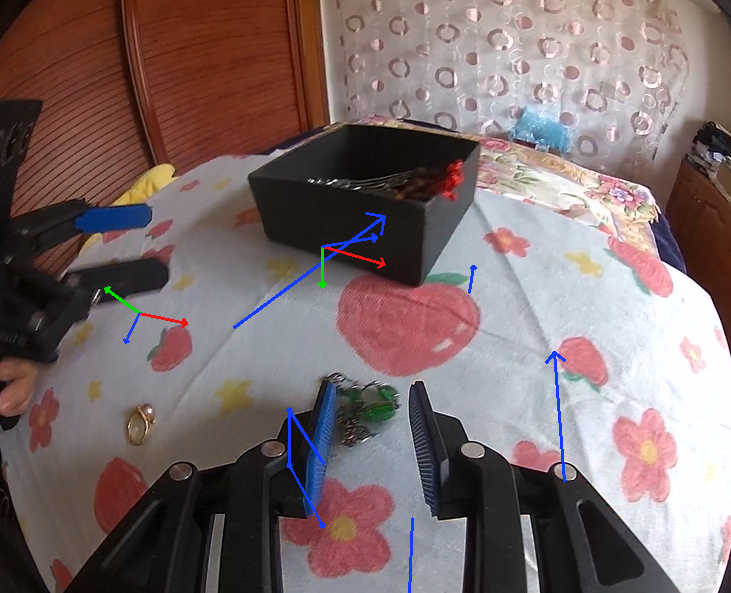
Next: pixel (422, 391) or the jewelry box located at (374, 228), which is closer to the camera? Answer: Pixel (422, 391) is closer.
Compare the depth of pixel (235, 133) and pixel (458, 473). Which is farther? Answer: Pixel (235, 133) is farther.
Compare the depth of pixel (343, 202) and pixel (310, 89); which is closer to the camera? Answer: pixel (343, 202)
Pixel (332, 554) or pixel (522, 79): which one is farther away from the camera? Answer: It's pixel (522, 79).
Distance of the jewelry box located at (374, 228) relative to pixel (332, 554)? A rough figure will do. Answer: roughly 16 cm
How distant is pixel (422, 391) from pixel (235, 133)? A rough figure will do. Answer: It comes to 115 cm.
